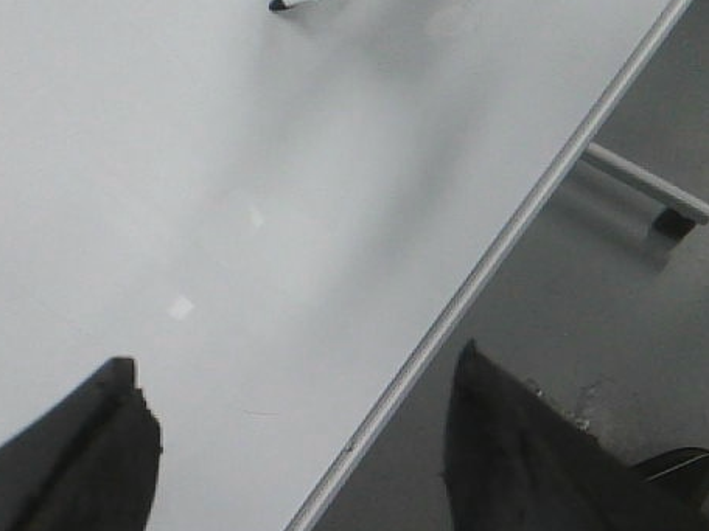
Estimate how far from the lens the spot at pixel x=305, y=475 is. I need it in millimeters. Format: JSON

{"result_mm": 431}

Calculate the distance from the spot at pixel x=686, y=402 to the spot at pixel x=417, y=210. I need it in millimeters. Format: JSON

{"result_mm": 893}

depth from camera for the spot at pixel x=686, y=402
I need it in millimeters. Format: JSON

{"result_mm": 1173}

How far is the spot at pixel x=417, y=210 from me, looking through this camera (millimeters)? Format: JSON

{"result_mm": 437}

